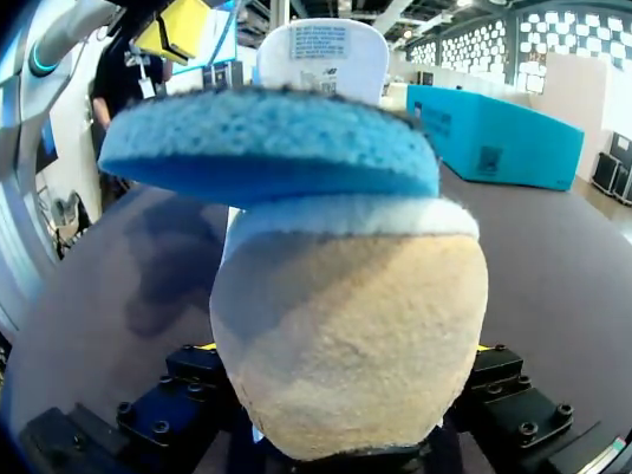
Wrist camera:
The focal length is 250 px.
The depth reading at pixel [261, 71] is 0.120 m.
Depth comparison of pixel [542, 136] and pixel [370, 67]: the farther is pixel [542, 136].
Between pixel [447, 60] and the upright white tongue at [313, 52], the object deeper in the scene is pixel [447, 60].
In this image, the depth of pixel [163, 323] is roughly 0.157 m.
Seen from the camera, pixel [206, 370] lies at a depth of 0.065 m.
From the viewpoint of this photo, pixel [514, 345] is 0.115 m away.
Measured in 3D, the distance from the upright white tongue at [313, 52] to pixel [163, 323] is 0.209 m.
